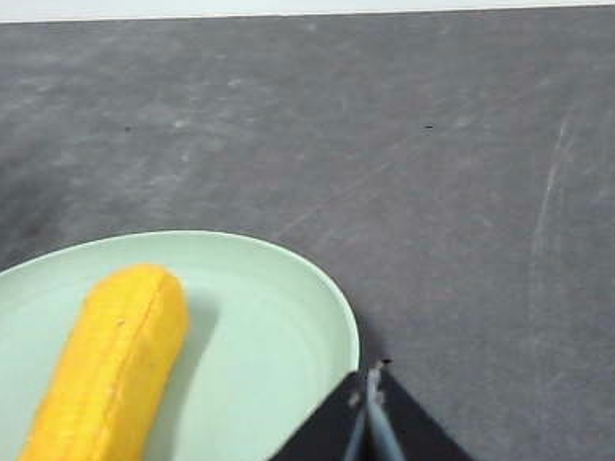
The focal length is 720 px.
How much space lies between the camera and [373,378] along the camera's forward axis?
0.416 feet

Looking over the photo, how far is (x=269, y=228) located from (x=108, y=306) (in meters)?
0.135

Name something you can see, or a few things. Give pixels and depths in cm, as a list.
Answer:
- corn (106,388): 26.1 cm

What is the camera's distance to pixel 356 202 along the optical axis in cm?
43.2

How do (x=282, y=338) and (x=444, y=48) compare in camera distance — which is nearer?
(x=282, y=338)

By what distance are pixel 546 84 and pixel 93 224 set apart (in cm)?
35.0

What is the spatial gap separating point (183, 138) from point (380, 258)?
21.9 cm

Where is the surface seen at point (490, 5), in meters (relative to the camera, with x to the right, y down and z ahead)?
(0.189, -0.232, 0.739)

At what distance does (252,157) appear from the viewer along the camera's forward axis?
50.0 centimetres

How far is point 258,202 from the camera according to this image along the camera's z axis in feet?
1.462

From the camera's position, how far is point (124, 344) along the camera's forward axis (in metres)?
0.281

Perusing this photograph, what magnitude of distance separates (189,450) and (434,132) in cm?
30.2

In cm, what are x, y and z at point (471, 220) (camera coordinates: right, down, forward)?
(9.2, -0.6, 40.0)

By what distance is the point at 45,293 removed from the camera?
359 mm

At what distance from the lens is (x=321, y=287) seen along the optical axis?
0.323 metres

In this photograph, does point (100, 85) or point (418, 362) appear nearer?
point (418, 362)

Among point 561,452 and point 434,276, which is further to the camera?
point 434,276

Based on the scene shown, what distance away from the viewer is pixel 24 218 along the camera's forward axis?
18.04 inches
